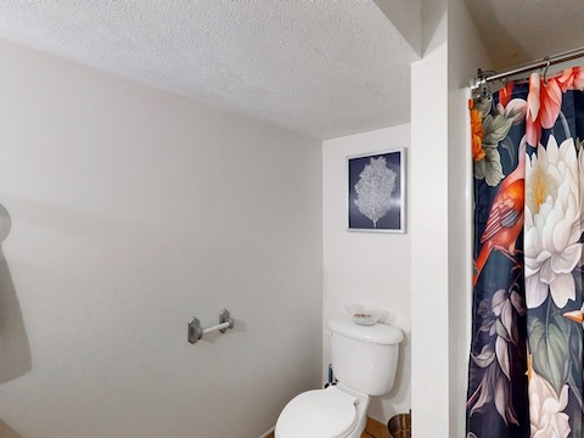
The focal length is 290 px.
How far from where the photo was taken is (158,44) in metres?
1.03

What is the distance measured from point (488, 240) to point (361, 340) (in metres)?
1.02

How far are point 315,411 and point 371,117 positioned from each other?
1.64 meters

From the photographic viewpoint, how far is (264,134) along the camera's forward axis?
1800 mm

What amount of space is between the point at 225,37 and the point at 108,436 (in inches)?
62.8

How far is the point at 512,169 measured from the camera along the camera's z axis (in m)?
0.88

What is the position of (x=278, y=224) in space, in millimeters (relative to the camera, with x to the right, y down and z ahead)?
(-77, 34, 1882)

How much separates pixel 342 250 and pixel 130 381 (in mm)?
1380

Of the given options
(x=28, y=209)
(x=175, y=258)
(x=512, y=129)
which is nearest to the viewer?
(x=512, y=129)

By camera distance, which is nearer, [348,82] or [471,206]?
[471,206]

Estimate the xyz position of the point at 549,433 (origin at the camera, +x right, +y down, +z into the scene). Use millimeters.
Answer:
(737, 613, 776)

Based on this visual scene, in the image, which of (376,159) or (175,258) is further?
(376,159)

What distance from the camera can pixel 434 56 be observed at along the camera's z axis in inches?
36.7

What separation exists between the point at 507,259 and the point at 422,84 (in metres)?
0.64

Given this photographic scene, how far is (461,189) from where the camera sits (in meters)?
0.98

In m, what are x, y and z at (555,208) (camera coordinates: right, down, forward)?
(0.77, -0.03, 0.79)

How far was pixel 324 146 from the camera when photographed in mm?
2164

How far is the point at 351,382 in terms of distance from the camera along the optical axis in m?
1.71

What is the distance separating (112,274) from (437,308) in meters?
1.26

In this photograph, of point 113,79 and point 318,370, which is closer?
point 113,79

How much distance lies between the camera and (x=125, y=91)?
1310 millimetres

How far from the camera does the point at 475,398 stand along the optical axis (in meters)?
0.89

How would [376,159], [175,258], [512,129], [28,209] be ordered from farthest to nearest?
[376,159] → [175,258] → [28,209] → [512,129]
